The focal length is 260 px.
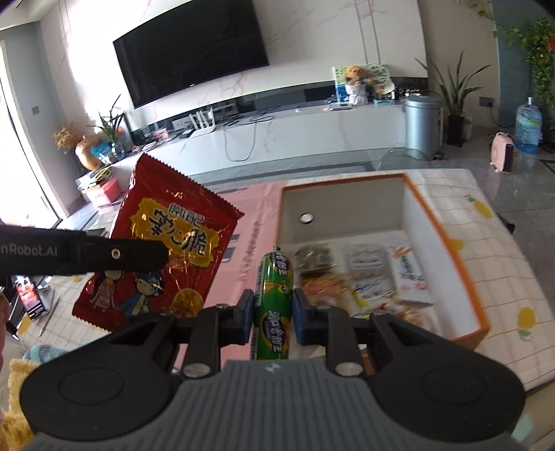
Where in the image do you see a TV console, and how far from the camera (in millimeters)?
[277,138], 1796 millimeters

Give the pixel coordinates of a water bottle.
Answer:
[528, 128]

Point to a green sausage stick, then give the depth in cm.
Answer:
(273,298), 13.0 cm

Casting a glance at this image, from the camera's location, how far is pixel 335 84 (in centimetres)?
173.0

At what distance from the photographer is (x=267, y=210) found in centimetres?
61.0

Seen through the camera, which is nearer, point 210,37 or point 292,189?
point 292,189

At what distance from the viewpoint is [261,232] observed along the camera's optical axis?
551mm

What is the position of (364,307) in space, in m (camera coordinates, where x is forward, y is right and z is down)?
(0.337, 0.127, 0.103)

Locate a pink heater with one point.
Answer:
(502, 156)

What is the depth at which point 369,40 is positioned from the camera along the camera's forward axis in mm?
1427

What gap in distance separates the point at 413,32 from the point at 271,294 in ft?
7.229

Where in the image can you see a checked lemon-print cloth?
(486, 256)

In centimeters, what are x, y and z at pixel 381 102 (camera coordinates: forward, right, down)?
(160.1, 78.0, -95.0)

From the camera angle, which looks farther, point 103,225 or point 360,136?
point 360,136

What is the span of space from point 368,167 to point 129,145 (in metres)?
2.147

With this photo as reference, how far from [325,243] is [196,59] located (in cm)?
184.9

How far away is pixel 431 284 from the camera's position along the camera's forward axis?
0.331 m

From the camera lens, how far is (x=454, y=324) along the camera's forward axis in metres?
0.245

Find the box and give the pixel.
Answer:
(447, 236)

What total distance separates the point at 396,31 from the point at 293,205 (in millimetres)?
1904

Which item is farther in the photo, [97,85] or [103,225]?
[97,85]

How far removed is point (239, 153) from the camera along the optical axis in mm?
1895

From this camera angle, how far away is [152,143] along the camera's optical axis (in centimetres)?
204.5
